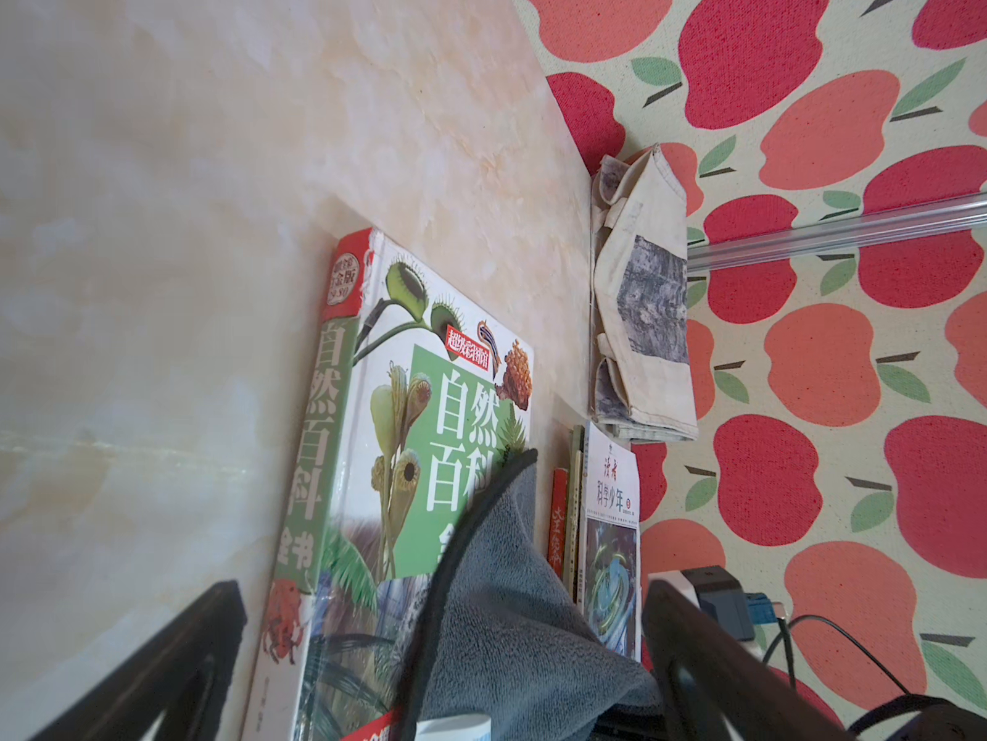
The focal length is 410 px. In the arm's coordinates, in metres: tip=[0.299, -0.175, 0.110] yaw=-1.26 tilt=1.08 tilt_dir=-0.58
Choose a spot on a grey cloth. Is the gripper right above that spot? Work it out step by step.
Grey cloth: pixel (509, 657)
Going straight down, the gripper lands at: (222, 532)
Error right in the image ≈ 0.128 m
Error up in the image ≈ -0.079 m
Image right, in the arm's axes = (cos(yaw), sin(yaw)) = (cos(-1.26), sin(-1.26)) = (0.306, -0.952)
Image up, in the arm's axes = (-sin(yaw), cos(yaw)) = (0.952, 0.306)
Move = error right * image right + error up * image up = 0.128 * (0.306, -0.952) + (-0.079) * (0.952, 0.306) = (-0.036, -0.146) m
Target = tip + move = (0.299, -0.175) + (-0.036, -0.146) = (0.263, -0.321) m
Length of the move = sqrt((-0.036)^2 + (-0.146)^2) = 0.150 m
Lined up (within 0.02 m)? 0.150 >= 0.02, so no
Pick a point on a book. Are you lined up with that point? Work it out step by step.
Book: pixel (415, 423)
Going straight down, the gripper lands at: (222, 532)
Error right in the image ≈ 0.075 m
Error up in the image ≈ 0.036 m
Image right, in the arm's axes = (cos(yaw), sin(yaw)) = (cos(-1.26), sin(-1.26)) = (0.306, -0.952)
Image up, in the arm's axes = (-sin(yaw), cos(yaw)) = (0.952, 0.306)
Move = error right * image right + error up * image up = 0.075 * (0.306, -0.952) + 0.036 * (0.952, 0.306) = (0.057, -0.060) m
Target = tip + move = (0.299, -0.175) + (0.057, -0.060) = (0.356, -0.235) m
Length of the move = sqrt(0.057^2 + (-0.060)^2) = 0.083 m
Lined up (within 0.02 m)? 0.083 >= 0.02, so no
